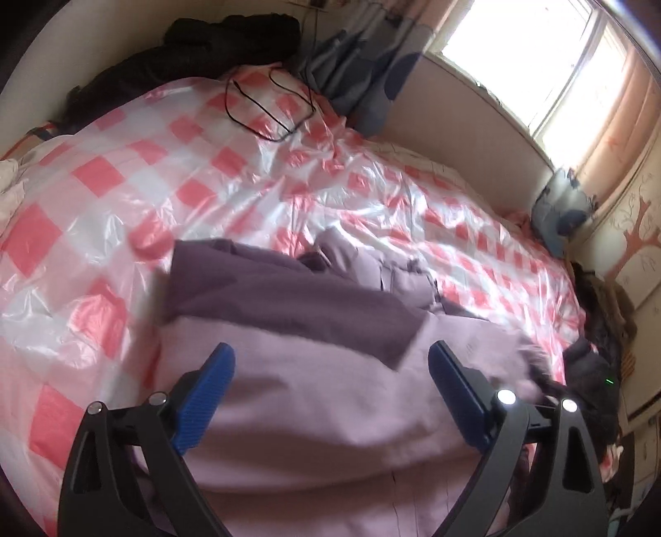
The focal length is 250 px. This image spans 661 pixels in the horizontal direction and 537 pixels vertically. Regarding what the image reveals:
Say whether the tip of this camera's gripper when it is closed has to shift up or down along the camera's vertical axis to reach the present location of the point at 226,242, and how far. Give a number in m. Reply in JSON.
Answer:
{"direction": "up", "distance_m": 0.077}

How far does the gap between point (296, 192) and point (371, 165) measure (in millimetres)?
251

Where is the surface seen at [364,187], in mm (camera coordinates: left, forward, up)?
(-77, 550, 206)

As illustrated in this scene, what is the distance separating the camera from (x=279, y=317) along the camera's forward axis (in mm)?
218

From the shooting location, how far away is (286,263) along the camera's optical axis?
0.298 metres

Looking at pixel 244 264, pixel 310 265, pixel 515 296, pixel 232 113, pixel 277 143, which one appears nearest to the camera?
pixel 244 264

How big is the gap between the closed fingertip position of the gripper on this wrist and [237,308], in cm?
11.2

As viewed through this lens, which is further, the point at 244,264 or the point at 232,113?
the point at 232,113

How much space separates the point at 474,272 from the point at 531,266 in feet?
1.309

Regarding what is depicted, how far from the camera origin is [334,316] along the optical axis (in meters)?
0.237

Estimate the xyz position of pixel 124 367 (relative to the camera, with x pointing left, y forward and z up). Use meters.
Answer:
(0.178, 0.157, -0.076)

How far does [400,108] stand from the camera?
0.714 m

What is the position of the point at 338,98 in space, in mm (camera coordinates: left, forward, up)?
(-27, 647, 553)

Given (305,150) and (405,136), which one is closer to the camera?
(305,150)

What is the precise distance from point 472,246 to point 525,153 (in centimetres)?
63.9

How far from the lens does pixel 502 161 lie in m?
0.813

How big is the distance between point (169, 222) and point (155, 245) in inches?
1.61

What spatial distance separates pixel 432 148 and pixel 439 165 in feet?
0.265

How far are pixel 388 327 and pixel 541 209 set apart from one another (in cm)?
117.5

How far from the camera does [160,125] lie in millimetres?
287

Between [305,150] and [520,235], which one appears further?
[520,235]

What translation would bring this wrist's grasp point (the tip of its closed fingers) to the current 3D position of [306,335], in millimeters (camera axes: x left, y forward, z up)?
(20, 85, -14)

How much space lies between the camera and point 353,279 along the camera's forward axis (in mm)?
335

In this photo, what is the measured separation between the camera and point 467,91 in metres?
0.629

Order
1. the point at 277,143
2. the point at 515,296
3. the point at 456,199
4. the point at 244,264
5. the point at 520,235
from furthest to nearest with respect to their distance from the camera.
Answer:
1. the point at 520,235
2. the point at 456,199
3. the point at 515,296
4. the point at 277,143
5. the point at 244,264

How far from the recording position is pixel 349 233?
0.460 m

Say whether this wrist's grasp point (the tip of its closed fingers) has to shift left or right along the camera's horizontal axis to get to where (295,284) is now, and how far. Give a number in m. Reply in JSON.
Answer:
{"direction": "left", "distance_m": 0.033}
